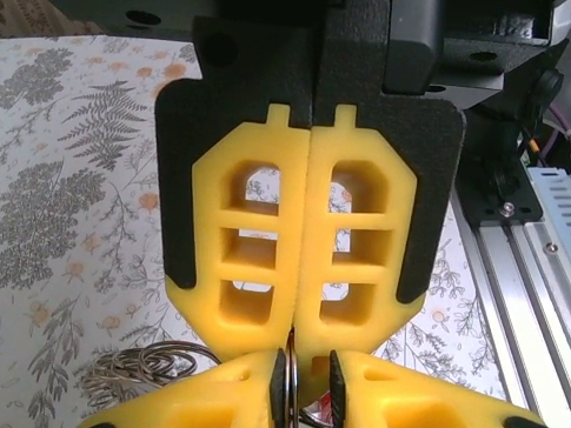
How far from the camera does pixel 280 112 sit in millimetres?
76

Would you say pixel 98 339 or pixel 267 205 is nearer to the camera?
pixel 267 205

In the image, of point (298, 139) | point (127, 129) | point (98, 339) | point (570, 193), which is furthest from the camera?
point (127, 129)

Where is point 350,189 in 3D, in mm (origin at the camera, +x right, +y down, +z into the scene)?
(13, -5, 93)

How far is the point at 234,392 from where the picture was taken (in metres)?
0.07

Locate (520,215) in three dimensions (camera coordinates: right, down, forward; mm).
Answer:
(220, 2, 420)

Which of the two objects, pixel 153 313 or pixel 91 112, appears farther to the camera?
pixel 91 112

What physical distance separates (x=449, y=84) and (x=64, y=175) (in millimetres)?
465

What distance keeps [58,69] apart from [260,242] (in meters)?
0.63

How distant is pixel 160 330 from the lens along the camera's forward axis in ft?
1.24

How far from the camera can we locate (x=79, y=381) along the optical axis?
35.7 centimetres

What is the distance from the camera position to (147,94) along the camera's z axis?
0.57 meters

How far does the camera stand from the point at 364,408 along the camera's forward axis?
0.223ft

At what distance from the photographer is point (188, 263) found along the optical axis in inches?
3.39

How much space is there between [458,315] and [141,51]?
0.52 m

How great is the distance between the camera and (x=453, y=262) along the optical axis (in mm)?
403

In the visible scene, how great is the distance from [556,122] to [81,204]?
516mm

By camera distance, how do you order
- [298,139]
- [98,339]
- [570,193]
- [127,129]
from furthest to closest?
[127,129]
[570,193]
[98,339]
[298,139]

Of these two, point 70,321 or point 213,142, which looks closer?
point 213,142

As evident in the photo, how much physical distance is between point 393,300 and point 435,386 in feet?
0.06

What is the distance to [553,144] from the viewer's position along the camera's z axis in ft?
1.59

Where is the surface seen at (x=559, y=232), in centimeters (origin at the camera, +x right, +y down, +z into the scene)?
(25.6, 1.7, 41.7)

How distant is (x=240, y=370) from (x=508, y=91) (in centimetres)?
37.4
